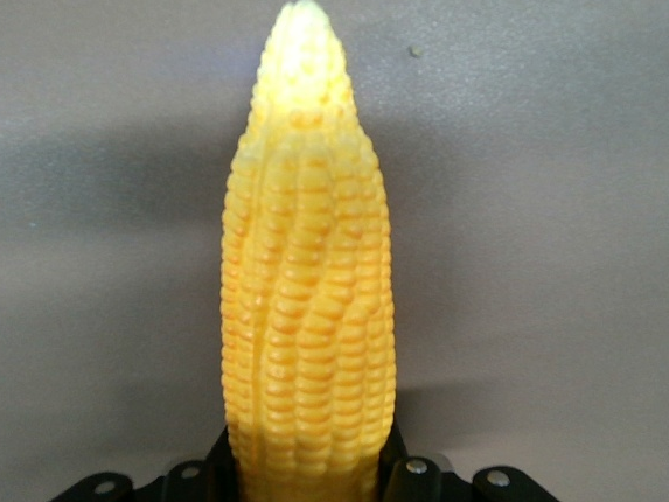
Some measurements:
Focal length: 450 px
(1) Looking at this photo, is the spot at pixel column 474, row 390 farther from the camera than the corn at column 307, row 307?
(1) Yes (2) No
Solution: (1)
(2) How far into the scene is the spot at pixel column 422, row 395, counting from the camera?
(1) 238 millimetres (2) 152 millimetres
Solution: (2)
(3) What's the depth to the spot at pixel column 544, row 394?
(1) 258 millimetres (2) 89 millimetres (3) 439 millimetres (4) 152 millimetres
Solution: (4)
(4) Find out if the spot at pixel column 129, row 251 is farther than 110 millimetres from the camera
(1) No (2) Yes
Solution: (2)
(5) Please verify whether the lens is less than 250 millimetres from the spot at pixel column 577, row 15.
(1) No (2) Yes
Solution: (2)
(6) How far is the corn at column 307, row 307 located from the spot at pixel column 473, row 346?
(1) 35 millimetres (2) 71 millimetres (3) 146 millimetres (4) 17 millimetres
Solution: (2)
